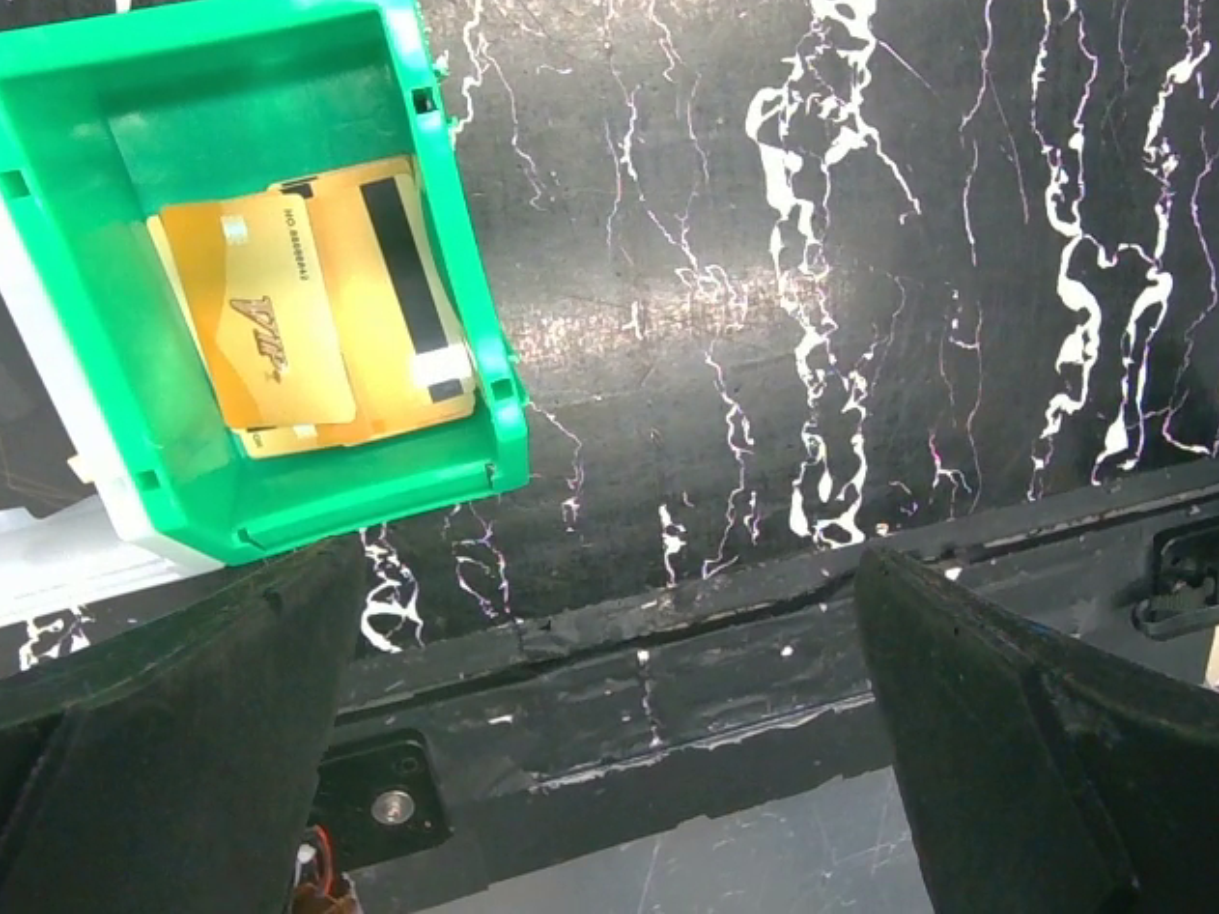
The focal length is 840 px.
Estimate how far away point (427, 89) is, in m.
0.24
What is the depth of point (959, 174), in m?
0.36
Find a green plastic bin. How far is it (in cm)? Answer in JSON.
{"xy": [141, 111], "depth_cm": 28.4}
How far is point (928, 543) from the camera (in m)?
0.43
